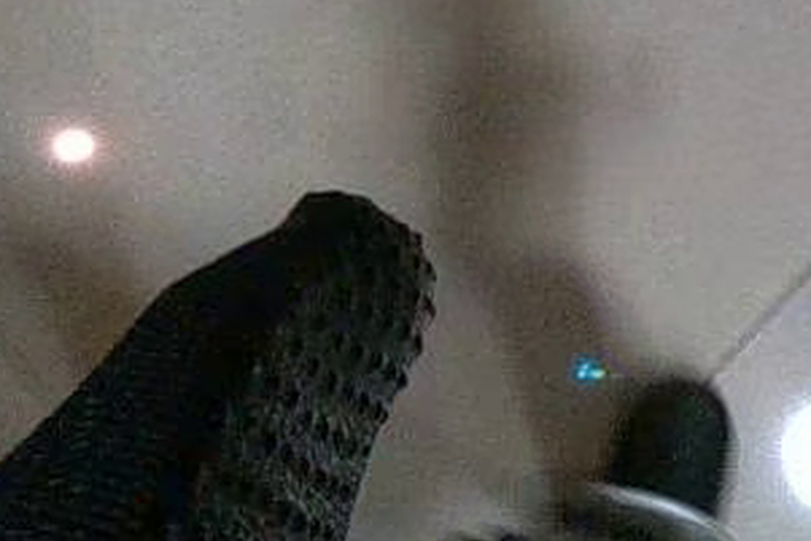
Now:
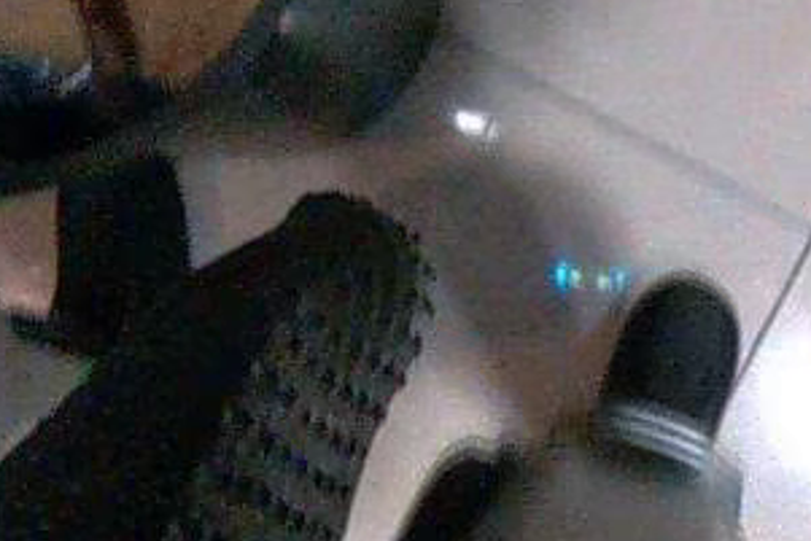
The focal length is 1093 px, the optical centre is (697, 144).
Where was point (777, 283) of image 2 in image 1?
out of view
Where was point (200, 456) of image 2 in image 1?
on the gripper
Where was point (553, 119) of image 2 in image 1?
out of view
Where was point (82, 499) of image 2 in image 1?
on the gripper
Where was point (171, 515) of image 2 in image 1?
on the gripper
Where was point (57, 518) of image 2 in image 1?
on the gripper
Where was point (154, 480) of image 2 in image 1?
on the gripper
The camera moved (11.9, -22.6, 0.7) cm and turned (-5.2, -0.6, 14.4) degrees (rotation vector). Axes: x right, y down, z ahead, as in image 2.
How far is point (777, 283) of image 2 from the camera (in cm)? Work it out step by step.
Same point in image 1: out of view, so can't triangulate
Estimated depth ~ 62.3 cm
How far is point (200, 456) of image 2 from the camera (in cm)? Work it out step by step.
Same point in image 1: it moves with the camera, so can't triangulate
Estimated depth ~ 6.5 cm
